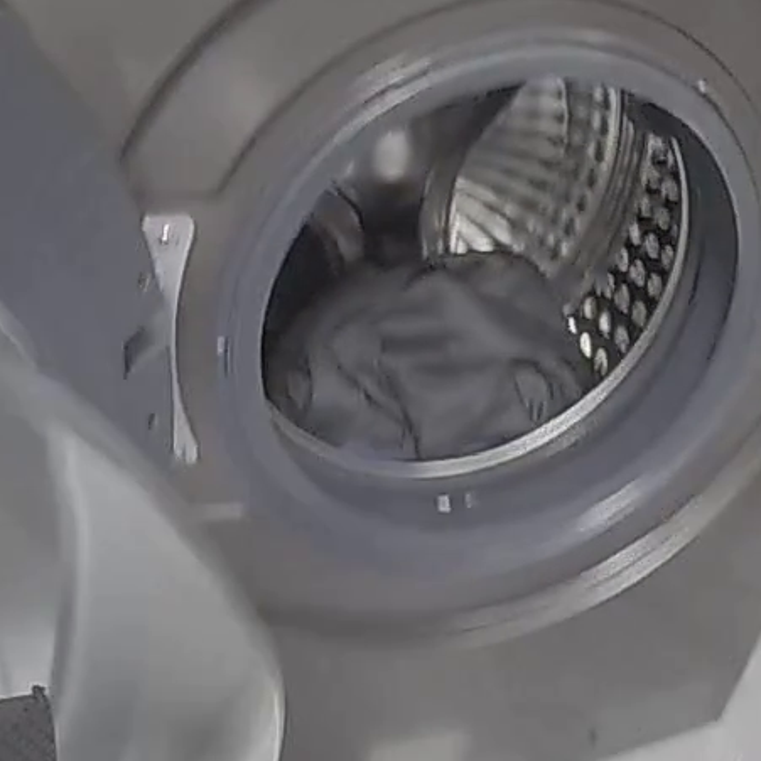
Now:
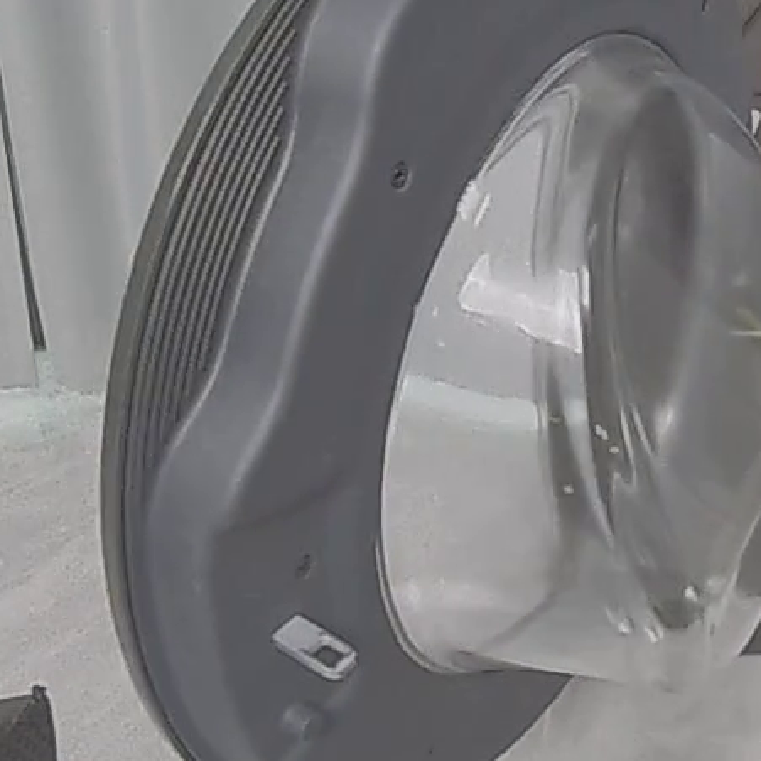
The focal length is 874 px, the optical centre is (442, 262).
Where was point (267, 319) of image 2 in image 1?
out of view
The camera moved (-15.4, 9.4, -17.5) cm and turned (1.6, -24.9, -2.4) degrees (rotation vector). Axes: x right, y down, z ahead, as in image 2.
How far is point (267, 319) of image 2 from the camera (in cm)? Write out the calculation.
In image 1: out of view, so can't triangulate
Depth ≈ 23.1 cm
